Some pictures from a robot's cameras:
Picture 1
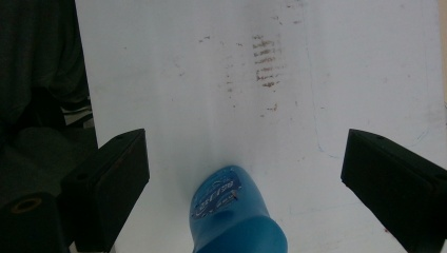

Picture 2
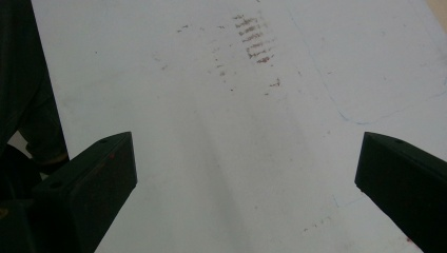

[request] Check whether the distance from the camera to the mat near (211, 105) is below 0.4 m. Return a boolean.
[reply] true
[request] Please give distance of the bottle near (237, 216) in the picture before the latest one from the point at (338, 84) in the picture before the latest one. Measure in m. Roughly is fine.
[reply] 0.25 m
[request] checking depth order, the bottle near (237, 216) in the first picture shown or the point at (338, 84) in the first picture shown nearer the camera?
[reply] the bottle near (237, 216) in the first picture shown
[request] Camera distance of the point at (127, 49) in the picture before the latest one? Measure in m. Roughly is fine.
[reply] 0.30 m
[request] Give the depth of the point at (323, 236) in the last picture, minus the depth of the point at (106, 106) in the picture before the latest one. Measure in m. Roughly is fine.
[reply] -0.06 m
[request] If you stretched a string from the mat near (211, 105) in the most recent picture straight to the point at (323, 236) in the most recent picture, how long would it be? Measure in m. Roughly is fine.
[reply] 0.18 m
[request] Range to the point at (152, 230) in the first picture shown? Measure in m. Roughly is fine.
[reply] 0.31 m
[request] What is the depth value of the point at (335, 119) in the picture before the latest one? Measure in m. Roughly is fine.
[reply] 0.33 m
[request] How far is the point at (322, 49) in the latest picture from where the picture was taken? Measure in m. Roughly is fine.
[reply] 0.29 m
